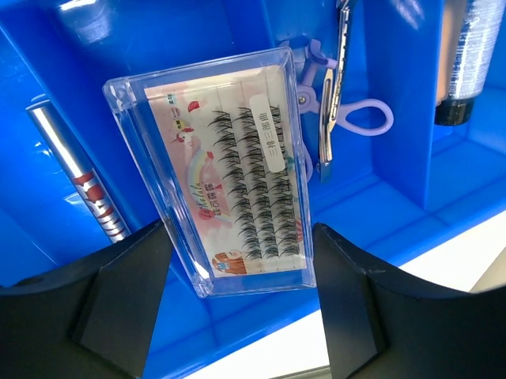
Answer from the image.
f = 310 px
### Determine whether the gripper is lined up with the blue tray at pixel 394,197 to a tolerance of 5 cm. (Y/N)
N

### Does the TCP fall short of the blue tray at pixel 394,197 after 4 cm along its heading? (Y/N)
Y

